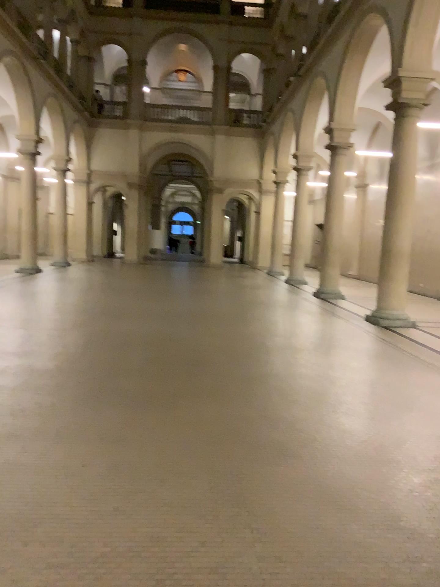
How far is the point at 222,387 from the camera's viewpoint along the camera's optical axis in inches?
190

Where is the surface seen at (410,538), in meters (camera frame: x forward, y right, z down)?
(2.53, 0.99, 1.31)

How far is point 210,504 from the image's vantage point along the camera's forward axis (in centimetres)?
274

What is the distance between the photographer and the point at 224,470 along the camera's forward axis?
3.15m

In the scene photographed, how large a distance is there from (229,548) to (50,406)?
7.48 feet

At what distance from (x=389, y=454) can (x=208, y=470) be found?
4.45 feet

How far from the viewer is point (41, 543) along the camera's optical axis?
7.72ft

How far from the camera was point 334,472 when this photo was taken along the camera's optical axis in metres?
3.19

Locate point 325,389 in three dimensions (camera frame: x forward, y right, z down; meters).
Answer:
(4.88, 1.07, 1.03)

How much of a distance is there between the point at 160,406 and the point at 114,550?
1935 millimetres

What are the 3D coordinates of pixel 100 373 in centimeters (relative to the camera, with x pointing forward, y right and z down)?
(499, -121, 89)

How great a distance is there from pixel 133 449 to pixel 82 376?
1.71 m

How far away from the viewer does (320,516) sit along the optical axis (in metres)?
2.69

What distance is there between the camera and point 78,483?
2.90 metres

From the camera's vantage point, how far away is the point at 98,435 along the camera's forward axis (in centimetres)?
357

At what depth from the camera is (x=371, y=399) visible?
4.67 m
